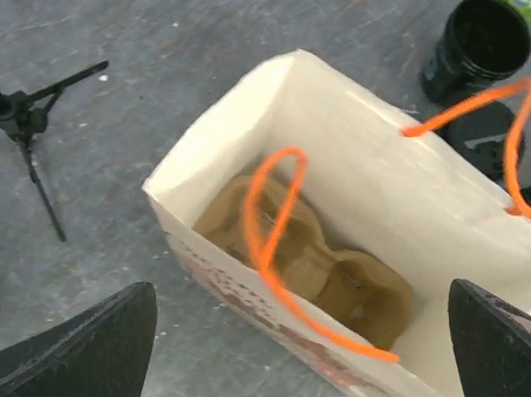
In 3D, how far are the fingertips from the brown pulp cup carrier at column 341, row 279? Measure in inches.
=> 12.3
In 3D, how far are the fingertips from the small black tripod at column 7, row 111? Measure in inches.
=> 15.3
